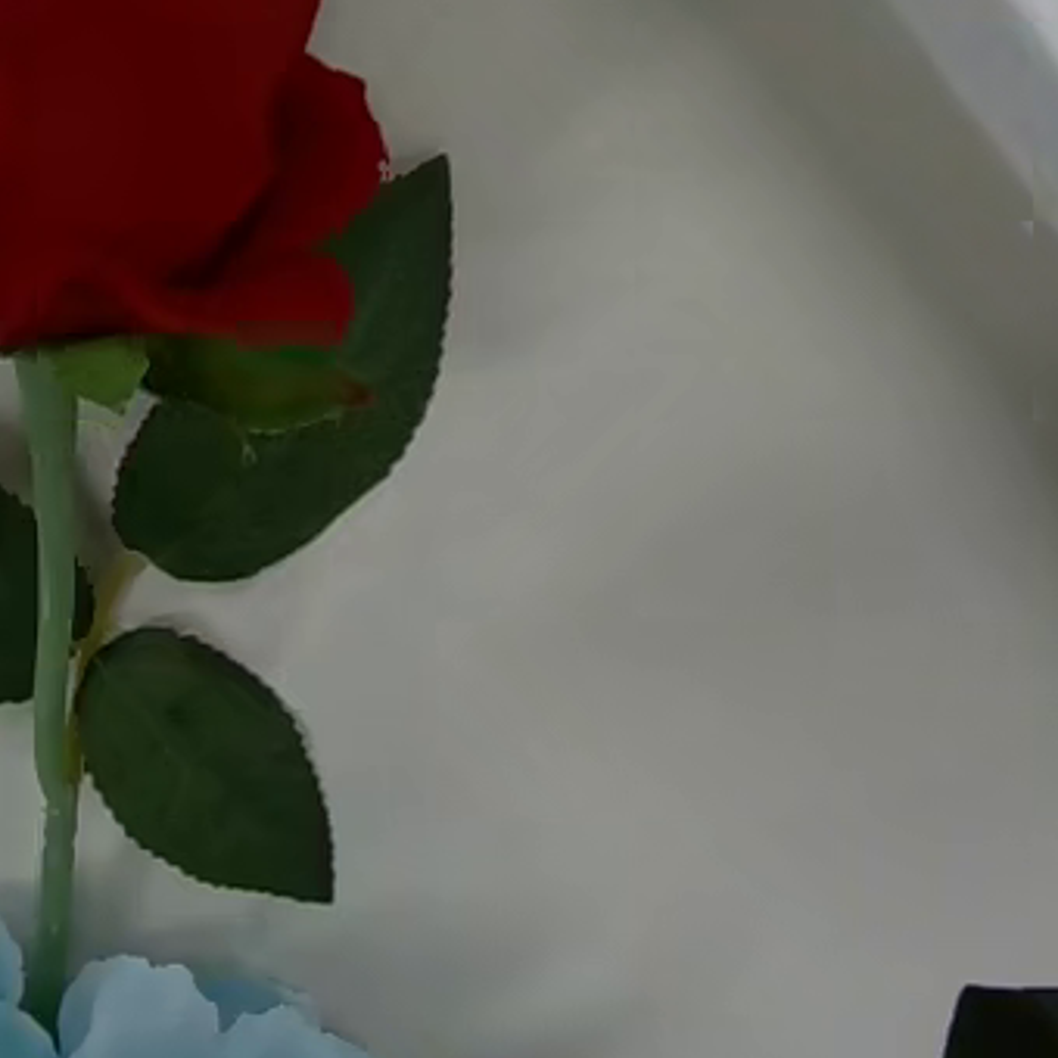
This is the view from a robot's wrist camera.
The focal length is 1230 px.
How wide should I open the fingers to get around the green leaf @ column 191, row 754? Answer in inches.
It measures about 1.3 in.
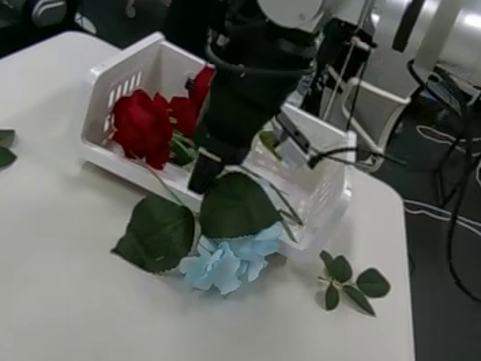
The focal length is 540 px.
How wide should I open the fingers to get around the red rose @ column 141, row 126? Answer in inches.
It measures about 2.9 in.
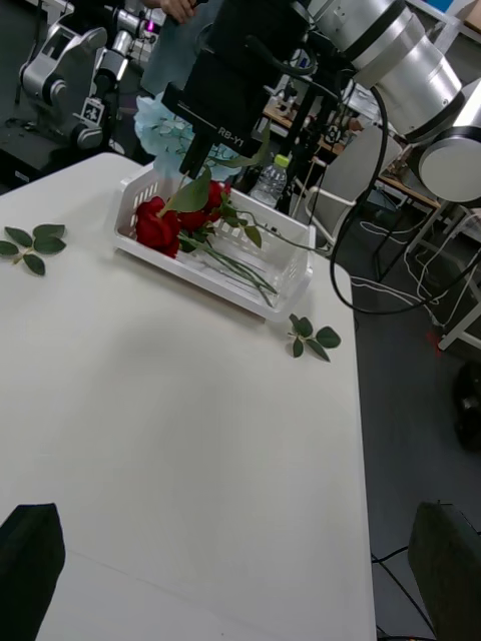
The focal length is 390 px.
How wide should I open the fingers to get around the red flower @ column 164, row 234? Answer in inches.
It measures about 3.0 in.
